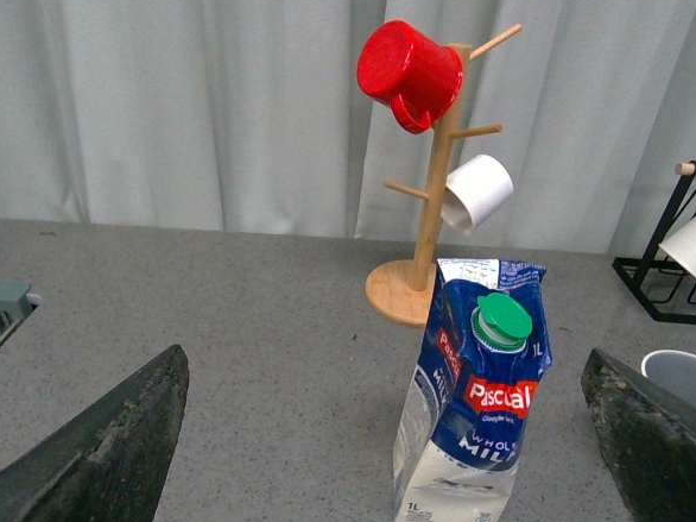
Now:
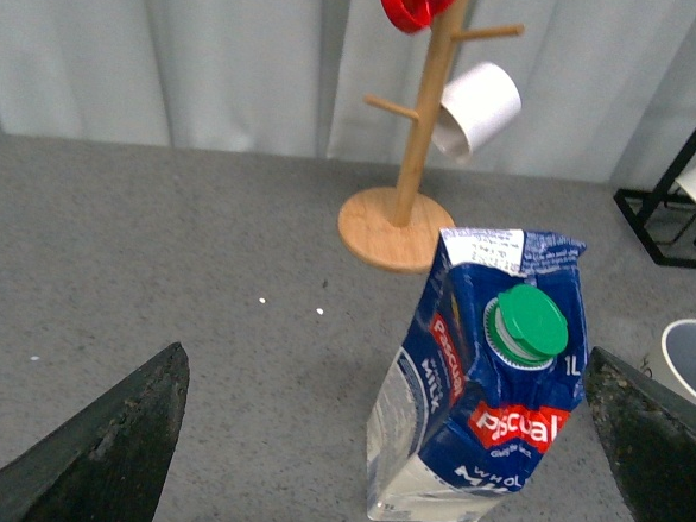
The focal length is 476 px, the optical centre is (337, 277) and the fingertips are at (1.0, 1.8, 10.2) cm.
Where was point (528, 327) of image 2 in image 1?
[500, 317]
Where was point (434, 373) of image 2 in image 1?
[442, 378]
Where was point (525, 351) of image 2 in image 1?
[499, 335]
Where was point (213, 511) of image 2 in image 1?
[262, 515]
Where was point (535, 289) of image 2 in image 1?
[507, 296]
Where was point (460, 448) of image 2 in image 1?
[460, 422]
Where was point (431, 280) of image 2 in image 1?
[434, 300]
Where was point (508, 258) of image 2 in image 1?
[488, 278]
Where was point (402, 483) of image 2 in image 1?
[421, 472]
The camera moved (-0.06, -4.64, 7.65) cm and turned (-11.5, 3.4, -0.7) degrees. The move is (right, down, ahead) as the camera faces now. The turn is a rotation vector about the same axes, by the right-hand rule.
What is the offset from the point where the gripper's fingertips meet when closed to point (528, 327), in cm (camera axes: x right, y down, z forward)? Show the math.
Match in image 1: (500, 317)
Lens distortion: small
With the camera's turn undone = (500, 317) rotated by (11.5, -3.4, 0.7) degrees = (469, 223)
Disparity in y = 223 - 327 = -104 px
Pixels from centre = 223 - 277 = -54 px
Depth = (focal length · move down - pixels from centre · move ahead) / disparity = (476 · (-4.64) - (-54) · 7.65) / (-104) = (-2208.64 - (-413.1)) / (-104) = -1795.54 / (-104) = 17.3 cm
Right of the camera = (x - centre x) · depth / focal length = (528 - 337) · 17.3 / 476 = 6.9 cm
Down from the camera = (y - centre y) · depth / focal length = (327 - 277) · 17.3 / 476 = 1.8 cm
From the fingertips = (right, down, depth) - fingertips = (6.9, 1.8, 17.3) - (1.0, 1.8, 10.2) = (5.9, 0.0, 7.1) cm
Between the fingers? no
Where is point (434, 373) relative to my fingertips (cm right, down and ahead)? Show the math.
Match in image 1: (442, 378)
Lens distortion: small
With the camera's turn undone = (442, 378) rotated by (11.5, -3.4, 0.7) degrees = (410, 281)
Disparity in y = 281 - 373 = -92 px
Pixels from centre = 281 - 277 = 4 px
Depth = (focal length · move down - pixels from centre · move ahead) / disparity = (476 · (-4.64) - 4 · 7.65) / (-92) = (-2208.64 - 30.6) / (-92) = -2239.24 / (-92) = 24.3 cm
Right of the camera = (x - centre x) · depth / focal length = (434 - 337) · 24.3 / 476 = 5.0 cm
Down from the camera = (y - centre y) · depth / focal length = (373 - 277) · 24.3 / 476 = 4.9 cm
From the fingertips = (right, down, depth) - fingertips = (5.0, 4.9, 24.3) - (1.0, 1.8, 10.2) = (4.0, 3.1, 14.1) cm
Between the fingers? no
